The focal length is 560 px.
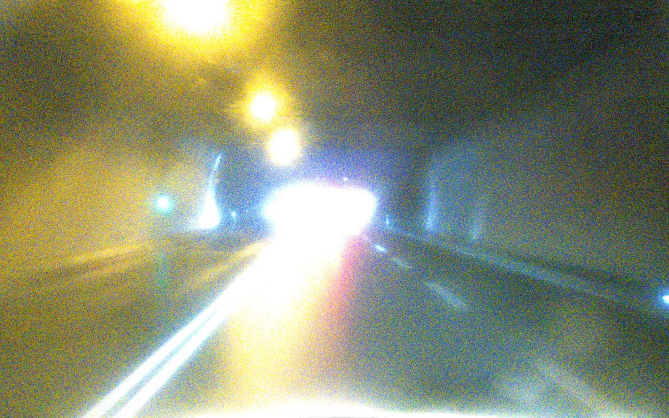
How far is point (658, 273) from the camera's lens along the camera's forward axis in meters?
11.8

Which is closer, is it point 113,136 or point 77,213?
point 77,213

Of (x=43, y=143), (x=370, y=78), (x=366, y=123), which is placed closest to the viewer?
(x=43, y=143)

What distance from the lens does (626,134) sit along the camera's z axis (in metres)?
12.8

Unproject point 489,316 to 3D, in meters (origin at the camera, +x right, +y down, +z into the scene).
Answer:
(2.13, 1.50, 7.99)

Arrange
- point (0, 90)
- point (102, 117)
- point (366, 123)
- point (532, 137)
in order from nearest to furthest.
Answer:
point (0, 90) → point (102, 117) → point (532, 137) → point (366, 123)

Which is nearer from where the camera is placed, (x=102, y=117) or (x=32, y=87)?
(x=32, y=87)

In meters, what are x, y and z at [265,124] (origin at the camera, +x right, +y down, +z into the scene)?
(-3.14, -3.23, 23.67)

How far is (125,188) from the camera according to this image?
781 inches

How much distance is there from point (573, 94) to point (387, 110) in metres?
6.98

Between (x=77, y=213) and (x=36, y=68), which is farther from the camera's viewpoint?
(x=77, y=213)

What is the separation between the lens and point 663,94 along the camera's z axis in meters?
11.3

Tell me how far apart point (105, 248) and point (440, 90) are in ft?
36.6

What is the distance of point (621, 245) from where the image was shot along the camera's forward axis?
43.0 ft

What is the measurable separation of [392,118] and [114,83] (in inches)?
408

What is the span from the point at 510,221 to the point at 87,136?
1446 cm

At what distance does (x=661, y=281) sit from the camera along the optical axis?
11.1m

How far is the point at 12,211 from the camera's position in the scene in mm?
12709

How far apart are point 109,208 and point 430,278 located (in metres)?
11.1

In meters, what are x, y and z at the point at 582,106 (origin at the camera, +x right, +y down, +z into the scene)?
(6.20, -2.41, 14.36)

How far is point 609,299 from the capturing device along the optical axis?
9910 mm

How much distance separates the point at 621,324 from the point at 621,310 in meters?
1.24

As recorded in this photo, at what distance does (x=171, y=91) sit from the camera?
1841cm
